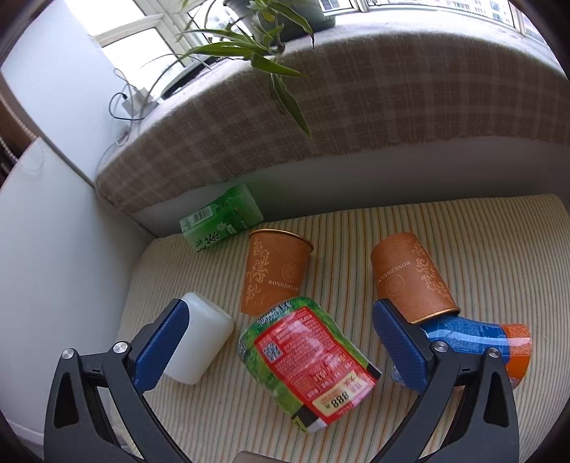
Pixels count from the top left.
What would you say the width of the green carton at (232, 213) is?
Approx. 54 mm.
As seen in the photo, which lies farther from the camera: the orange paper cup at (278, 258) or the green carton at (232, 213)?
The green carton.
